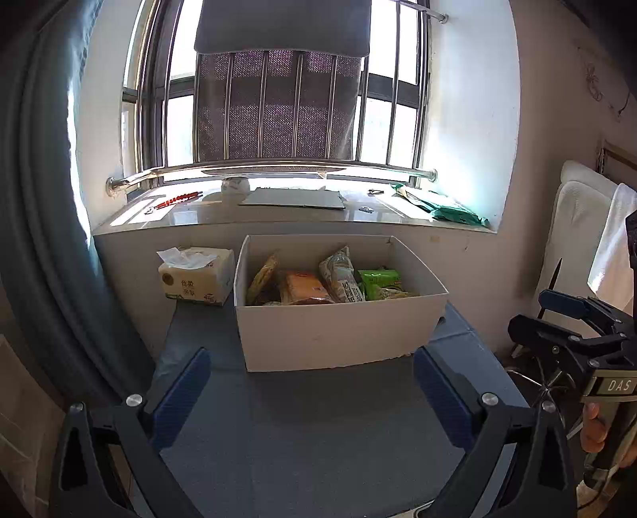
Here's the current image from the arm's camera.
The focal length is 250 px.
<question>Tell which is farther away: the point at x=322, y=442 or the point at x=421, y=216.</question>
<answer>The point at x=421, y=216</answer>
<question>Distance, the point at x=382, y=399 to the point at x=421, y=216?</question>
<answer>0.527 m</answer>
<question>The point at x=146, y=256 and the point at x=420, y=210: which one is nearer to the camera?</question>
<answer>The point at x=146, y=256</answer>
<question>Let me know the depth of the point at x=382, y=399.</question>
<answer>0.292 m</answer>
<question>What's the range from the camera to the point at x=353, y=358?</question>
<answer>0.331 m</answer>
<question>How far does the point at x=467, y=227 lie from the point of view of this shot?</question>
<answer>0.614 m</answer>
